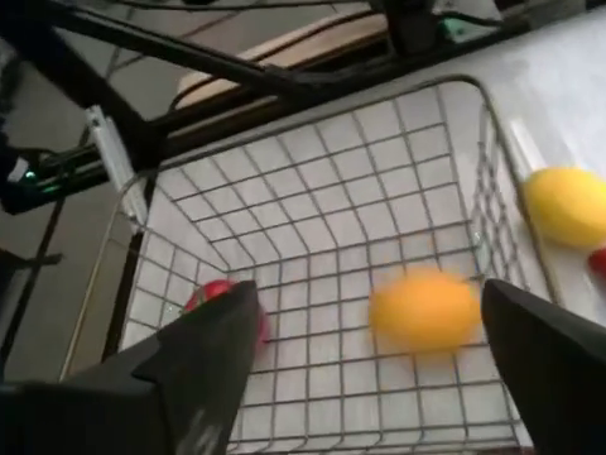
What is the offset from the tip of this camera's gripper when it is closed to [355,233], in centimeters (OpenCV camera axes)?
(3.0, -1.4, 26.5)

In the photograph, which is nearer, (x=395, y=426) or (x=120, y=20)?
(x=395, y=426)

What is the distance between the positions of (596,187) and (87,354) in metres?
0.479

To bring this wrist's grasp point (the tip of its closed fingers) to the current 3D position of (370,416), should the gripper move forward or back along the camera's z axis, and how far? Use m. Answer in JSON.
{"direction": "forward", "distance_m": 0.178}

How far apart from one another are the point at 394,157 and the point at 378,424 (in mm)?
240

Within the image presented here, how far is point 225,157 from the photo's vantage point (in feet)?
1.673

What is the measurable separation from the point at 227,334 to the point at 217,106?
49.0 cm

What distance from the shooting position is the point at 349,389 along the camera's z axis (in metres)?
0.303

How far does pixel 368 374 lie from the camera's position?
0.302 meters

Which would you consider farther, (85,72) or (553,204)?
(85,72)

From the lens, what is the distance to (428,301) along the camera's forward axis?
0.857 ft

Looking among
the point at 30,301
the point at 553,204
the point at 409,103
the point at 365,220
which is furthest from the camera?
the point at 30,301

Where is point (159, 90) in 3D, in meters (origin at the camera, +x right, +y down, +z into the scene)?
(-0.214, -0.205, 0.629)

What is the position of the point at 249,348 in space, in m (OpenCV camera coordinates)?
(-0.013, 0.029, 0.098)

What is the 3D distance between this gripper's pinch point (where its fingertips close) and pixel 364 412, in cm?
21.6

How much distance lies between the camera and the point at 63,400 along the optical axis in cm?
4.2

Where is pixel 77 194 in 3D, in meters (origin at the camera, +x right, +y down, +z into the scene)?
(-0.335, -0.050, 0.633)

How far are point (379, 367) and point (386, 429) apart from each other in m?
0.042

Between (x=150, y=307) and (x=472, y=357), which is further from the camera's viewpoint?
(x=150, y=307)

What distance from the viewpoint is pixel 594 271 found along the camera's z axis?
0.881 ft

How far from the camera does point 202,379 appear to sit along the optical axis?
0.073m

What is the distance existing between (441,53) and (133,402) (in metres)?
0.462

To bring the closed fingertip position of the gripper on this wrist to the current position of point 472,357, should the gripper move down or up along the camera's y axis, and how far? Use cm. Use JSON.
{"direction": "down", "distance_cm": 7.1}

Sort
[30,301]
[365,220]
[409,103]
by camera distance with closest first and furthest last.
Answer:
[365,220] < [409,103] < [30,301]

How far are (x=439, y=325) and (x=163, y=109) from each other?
0.511 meters

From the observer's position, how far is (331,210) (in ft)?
1.301

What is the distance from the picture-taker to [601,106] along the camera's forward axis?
328 millimetres
